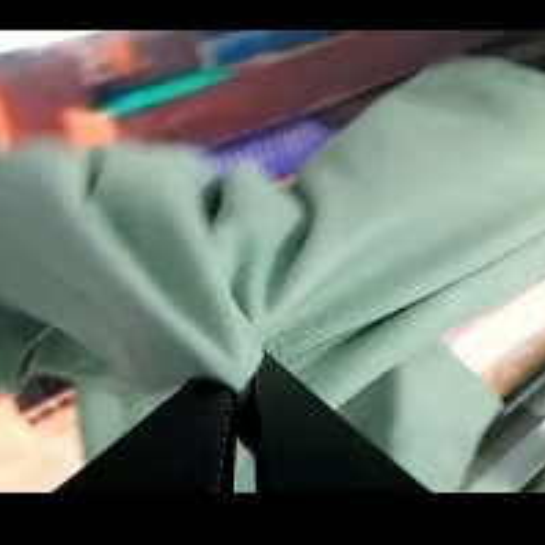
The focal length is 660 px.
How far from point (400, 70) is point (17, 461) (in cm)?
36.8

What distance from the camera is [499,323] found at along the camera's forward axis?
58.9 cm

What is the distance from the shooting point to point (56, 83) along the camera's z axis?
34.5 cm

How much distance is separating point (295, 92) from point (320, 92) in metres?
0.02

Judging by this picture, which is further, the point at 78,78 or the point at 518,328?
the point at 518,328

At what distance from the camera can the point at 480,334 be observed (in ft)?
1.89

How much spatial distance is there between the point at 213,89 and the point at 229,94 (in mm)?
12

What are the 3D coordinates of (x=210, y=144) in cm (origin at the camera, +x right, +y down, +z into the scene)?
(-3.8, -7.8, 40.2)

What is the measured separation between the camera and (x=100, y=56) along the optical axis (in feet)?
1.18

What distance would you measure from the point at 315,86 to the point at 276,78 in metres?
0.03

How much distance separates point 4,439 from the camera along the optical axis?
1.127 ft

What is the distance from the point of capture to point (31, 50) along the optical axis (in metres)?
0.34

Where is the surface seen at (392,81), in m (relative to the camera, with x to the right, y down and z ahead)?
(0.087, -0.139, 0.484)

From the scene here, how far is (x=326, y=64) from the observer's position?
0.45 metres

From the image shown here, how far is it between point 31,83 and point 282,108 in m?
0.16

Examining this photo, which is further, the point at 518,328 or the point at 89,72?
the point at 518,328

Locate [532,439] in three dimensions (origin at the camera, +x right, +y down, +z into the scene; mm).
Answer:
(241, 154, 625)

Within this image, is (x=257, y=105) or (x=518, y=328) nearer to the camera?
(x=257, y=105)

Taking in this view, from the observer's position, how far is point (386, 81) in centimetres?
48.2

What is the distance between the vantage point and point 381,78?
1.574 ft

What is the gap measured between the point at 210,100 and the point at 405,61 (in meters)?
0.17
